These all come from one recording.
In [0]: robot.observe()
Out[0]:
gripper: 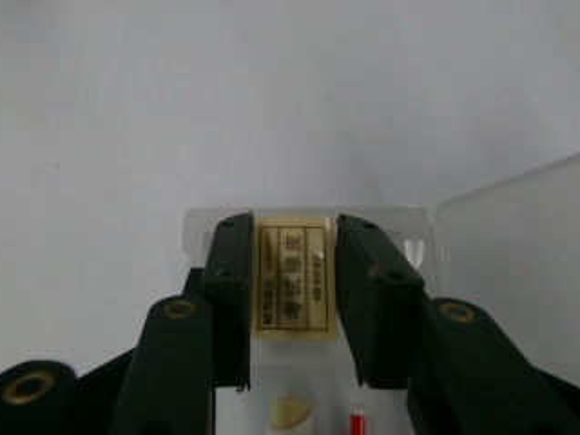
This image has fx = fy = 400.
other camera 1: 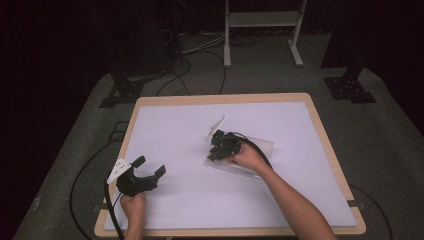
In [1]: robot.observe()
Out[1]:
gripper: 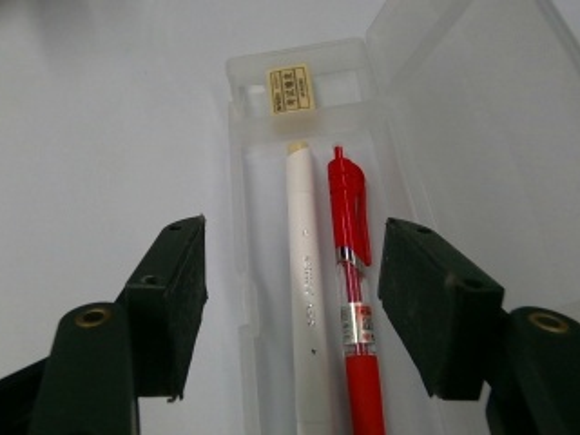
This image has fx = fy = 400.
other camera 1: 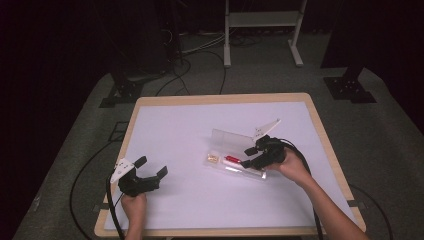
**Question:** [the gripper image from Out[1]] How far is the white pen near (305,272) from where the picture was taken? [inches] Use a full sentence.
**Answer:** The estimated depth of the white pen near (305,272) from the camera is 6.3in.

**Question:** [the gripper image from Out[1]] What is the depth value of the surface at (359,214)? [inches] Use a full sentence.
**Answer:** The surface at (359,214) sits 6.8in from the camera.

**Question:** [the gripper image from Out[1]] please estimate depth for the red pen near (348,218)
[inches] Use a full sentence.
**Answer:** From where the picture was taken, the red pen near (348,218) is about 6.7in away.

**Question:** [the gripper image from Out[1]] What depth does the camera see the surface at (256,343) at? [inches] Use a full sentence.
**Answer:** The camera's distance to the surface at (256,343) comes out to 6.4in.

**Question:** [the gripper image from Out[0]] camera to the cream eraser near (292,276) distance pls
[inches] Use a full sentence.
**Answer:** The distance between the lens and the cream eraser near (292,276) is 3.5in.

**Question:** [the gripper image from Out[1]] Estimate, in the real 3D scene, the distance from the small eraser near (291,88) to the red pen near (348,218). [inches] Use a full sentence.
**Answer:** The small eraser near (291,88) and the red pen near (348,218) are 3.0in apart.

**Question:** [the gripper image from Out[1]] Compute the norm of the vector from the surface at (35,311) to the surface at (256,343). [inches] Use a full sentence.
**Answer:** The real-world distance between the surface at (35,311) and the surface at (256,343) is approximately 4.2in.

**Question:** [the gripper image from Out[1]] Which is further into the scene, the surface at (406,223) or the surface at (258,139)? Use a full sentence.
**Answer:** For the surface at (406,223) versus the surface at (258,139), the deeper object is the surface at (258,139).

